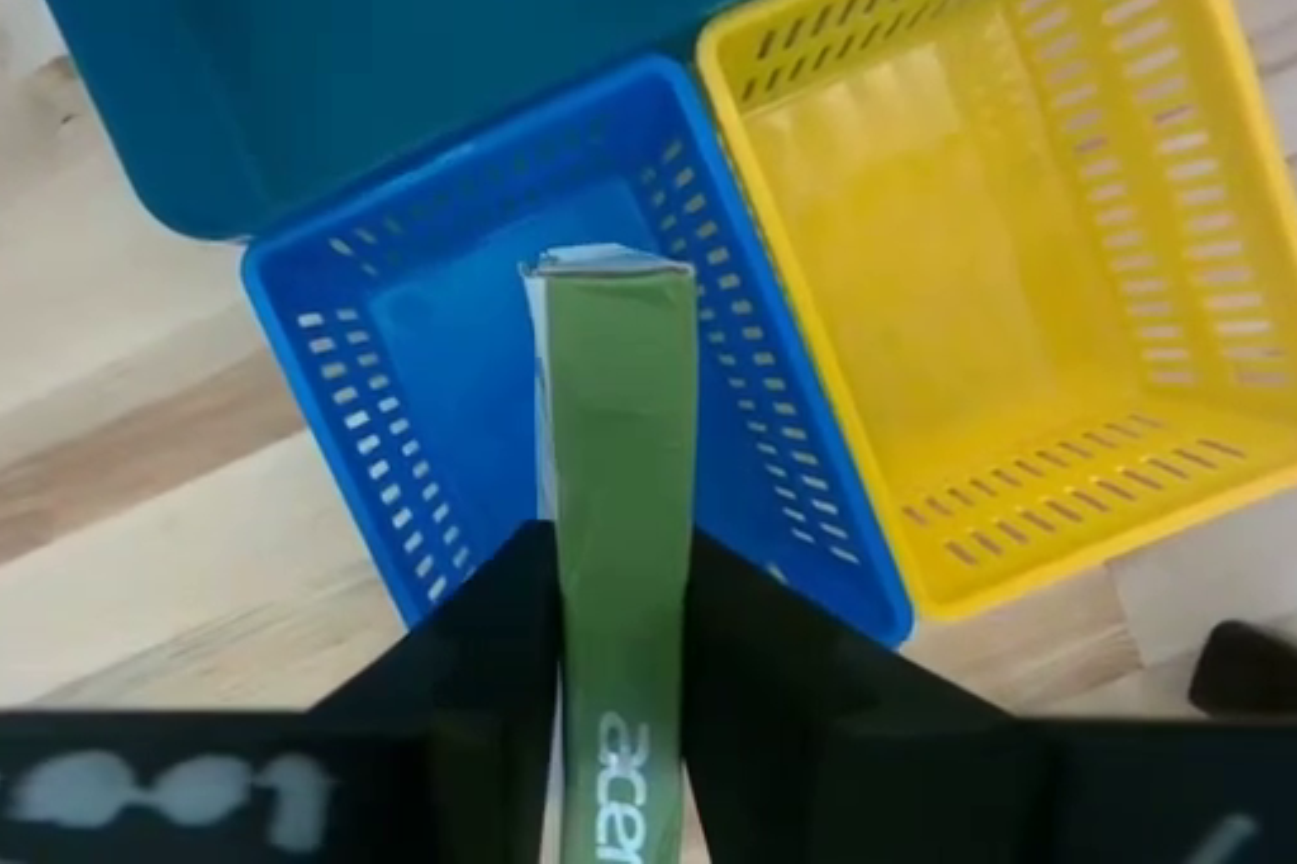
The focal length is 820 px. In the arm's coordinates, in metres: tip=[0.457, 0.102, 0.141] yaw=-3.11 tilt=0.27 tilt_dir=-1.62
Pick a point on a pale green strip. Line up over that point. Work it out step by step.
Pale green strip: at (616, 497)
Going straight down, the gripper lands at: (616, 558)
Gap right in the image ≈ -0.004 m
Gap up in the image ≈ 0.013 m
Image right, in the arm's axes = (cos(yaw), sin(yaw)) = (cos(-3.11), sin(-3.11)) = (-1.000, -0.032)
Image up, in the arm's axes = (-sin(yaw), cos(yaw)) = (0.032, -1.000)
Move = gap right × image right + gap up × image up = -0.004 × (-1.000, -0.032) + 0.013 × (0.032, -1.000) = (0.004, -0.013) m
New position = tip + move = (0.457, 0.102) + (0.004, -0.013) = (0.461, 0.089) m
Length of the move = √(0.004² + (-0.013)²) = 0.014 m
Lined up to begin with (within 0.02 m)? 0.014 < 0.02, so yes
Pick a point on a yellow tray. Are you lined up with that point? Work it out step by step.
Yellow tray: at (968, 231)
Going straight down, the gripper lands at: (616, 558)
Gap right in the image ≈ 0.120 m
Gap up in the image ≈ 0.063 m
Image right, in the arm's axes = (cos(yaw), sin(yaw)) = (cos(-3.11), sin(-3.11)) = (-1.000, -0.032)
Image up, in the arm's axes = (-sin(yaw), cos(yaw)) = (0.032, -1.000)
Move = gap right × image right + gap up × image up = 0.120 × (-1.000, -0.032) + 0.063 × (0.032, -1.000) = (-0.118, -0.067) m
New position = tip + move = (0.457, 0.102) + (-0.118, -0.067) = (0.339, 0.035) m
Length of the move = √((-0.118)² + (-0.067)²) = 0.136 m
Lined up (within 0.02 m)? 0.136 ≥ 0.02, so no
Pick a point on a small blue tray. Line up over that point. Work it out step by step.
Small blue tray: at (388, 330)
Going straight down, the gripper lands at: (616, 558)
Gap right in the image ≈ -0.054 m
Gap up in the image ≈ 0.035 m
Image right, in the arm's axes = (cos(yaw), sin(yaw)) = (cos(-3.11), sin(-3.11)) = (-1.000, -0.032)
Image up, in the arm's axes = (-sin(yaw), cos(yaw)) = (0.032, -1.000)
Move = gap right × image right + gap up × image up = -0.054 × (-1.000, -0.032) + 0.035 × (0.032, -1.000) = (0.055, -0.033) m
New position = tip + move = (0.457, 0.102) + (0.055, -0.033) = (0.512, 0.069) m
Length of the move = √(0.055² + (-0.033)²) = 0.064 m
Lined up to begin with (within 0.02 m)? 0.064 ≥ 0.02, so no
